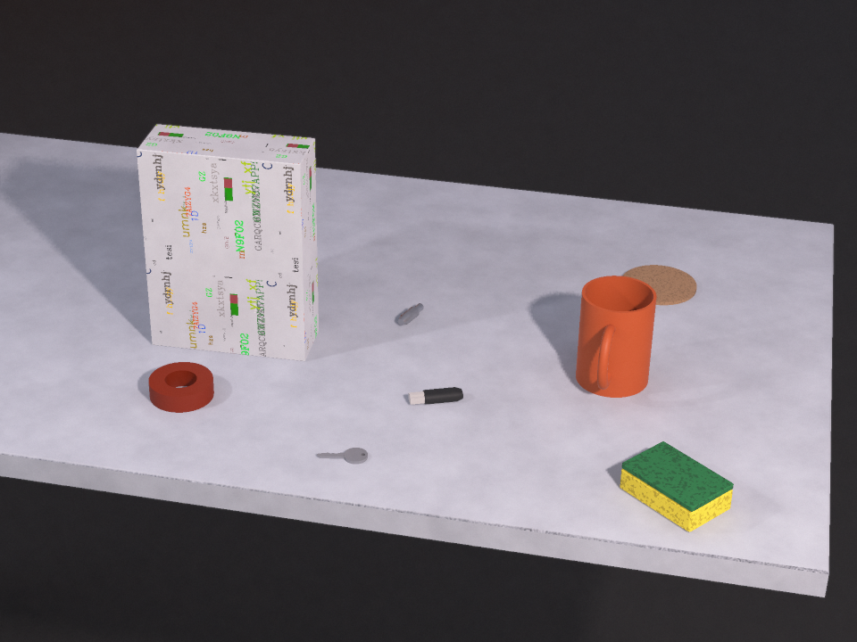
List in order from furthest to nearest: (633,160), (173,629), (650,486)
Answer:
(633,160)
(173,629)
(650,486)

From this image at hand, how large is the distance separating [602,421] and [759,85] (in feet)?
9.75

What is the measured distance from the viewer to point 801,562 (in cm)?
147.4

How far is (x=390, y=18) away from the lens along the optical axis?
4.83 meters

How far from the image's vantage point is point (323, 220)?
6.613 ft

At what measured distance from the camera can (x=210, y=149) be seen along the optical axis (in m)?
1.65

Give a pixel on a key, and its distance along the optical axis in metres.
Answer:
[348,456], 1.595 metres

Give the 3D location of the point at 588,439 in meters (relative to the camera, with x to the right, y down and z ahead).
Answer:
(0.156, 0.115, 1.631)

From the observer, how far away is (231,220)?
1.67 meters

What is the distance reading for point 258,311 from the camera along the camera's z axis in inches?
67.77

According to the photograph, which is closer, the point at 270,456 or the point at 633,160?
the point at 270,456

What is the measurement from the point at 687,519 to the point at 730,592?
4.012ft

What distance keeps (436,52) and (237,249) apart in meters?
3.01

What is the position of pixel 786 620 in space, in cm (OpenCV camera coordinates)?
(55.9, 46.8, 261.5)

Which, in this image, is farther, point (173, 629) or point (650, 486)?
point (173, 629)

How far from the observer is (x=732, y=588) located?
2.68 m

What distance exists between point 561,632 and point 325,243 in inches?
35.51

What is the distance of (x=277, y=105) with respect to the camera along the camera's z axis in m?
4.28
